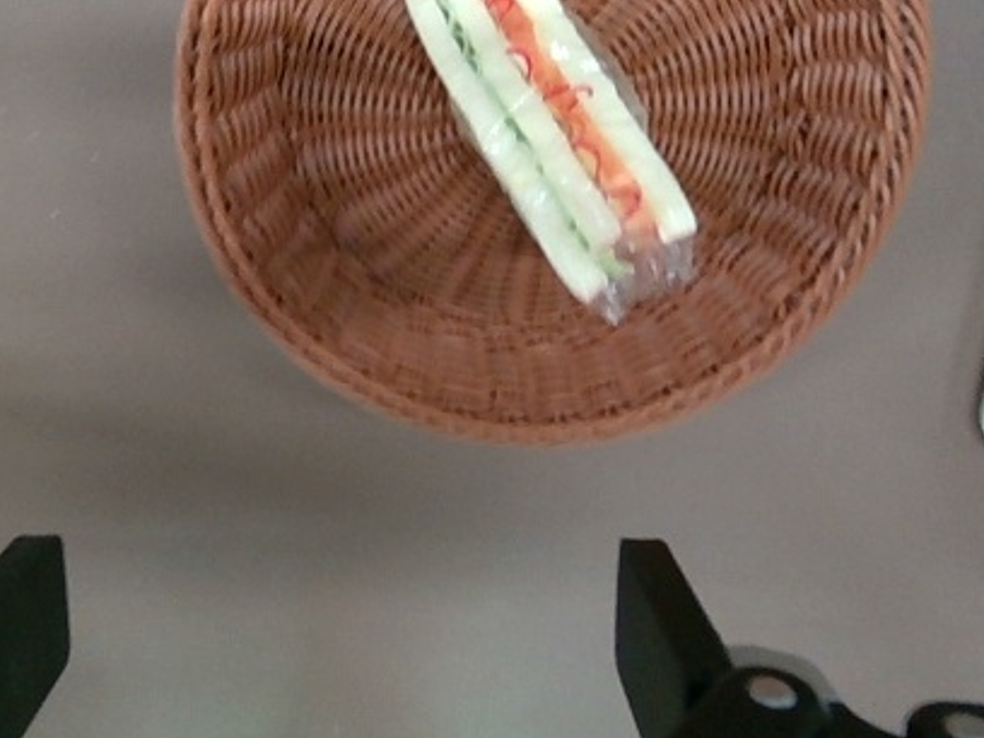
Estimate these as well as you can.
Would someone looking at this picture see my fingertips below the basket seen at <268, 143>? Yes.
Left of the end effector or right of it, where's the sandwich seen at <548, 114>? Right.
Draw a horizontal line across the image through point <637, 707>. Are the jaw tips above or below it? Above.
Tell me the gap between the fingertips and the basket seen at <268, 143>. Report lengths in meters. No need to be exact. 0.27 m.
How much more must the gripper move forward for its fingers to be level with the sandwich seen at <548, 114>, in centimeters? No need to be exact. 18 cm.
